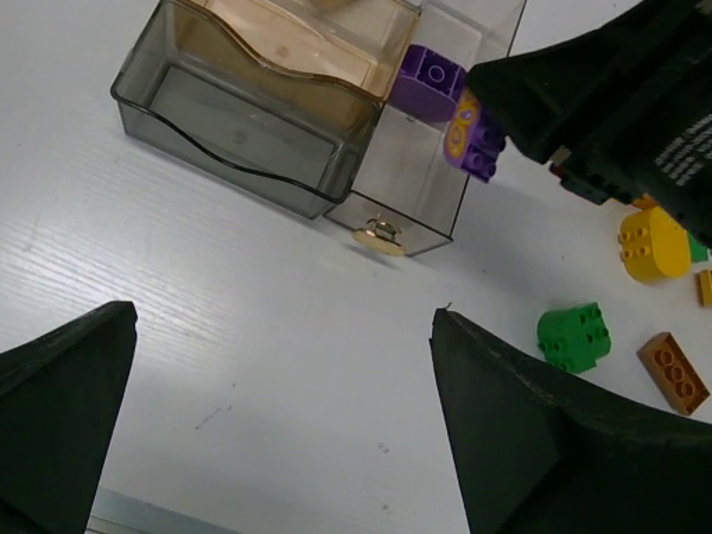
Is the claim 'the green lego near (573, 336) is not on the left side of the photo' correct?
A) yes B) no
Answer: A
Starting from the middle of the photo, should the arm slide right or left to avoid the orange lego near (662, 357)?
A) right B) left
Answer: B
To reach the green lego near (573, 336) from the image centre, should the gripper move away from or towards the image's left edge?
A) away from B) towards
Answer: A
